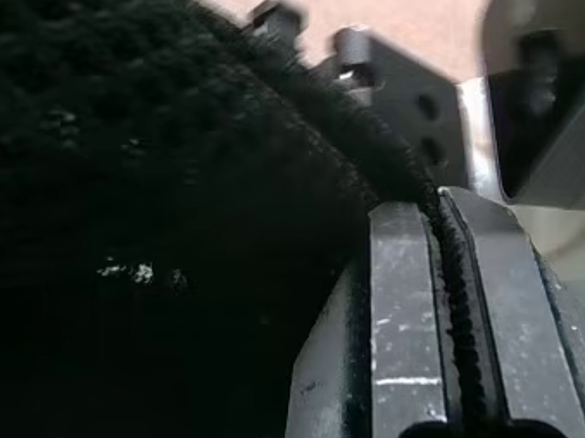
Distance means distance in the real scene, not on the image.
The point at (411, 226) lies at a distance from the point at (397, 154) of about 1.5 cm.
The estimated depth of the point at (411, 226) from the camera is 7.6 cm.
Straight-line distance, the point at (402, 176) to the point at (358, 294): 2.4 cm.
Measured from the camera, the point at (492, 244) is 7.2 cm away.
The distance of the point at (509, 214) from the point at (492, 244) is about 0.9 cm.
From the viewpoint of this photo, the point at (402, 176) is 8.8 cm away.
